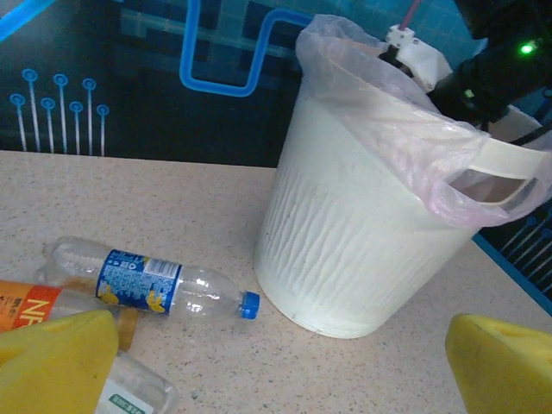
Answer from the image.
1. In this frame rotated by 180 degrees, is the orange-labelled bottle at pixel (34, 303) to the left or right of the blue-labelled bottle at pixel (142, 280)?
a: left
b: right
b: right
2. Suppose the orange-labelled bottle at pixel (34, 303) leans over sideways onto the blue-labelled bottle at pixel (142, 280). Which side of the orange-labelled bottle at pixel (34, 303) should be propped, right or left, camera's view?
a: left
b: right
b: right
